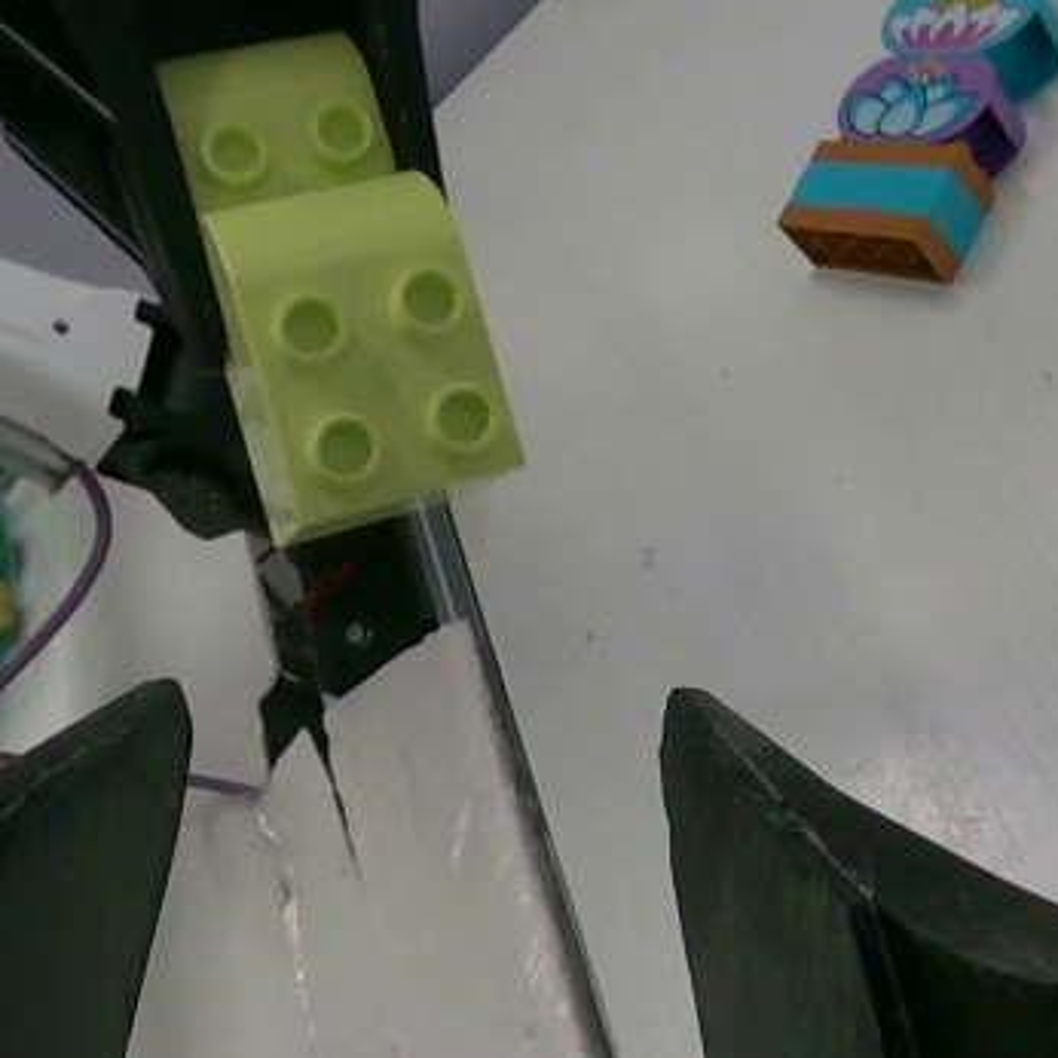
If the lime green curved brick seen at 368,392 is tapped gently on its left side as the camera sees it, so it shifts a bit, are the purple lego seen at 918,96 and the lime green curved brick seen at 368,392 closer together or further apart afterwards? closer together
If a detector's box slid from the lime green curved brick seen at 368,392 onto the purple lego seen at 918,96 by mistake, did it slide left or right? right
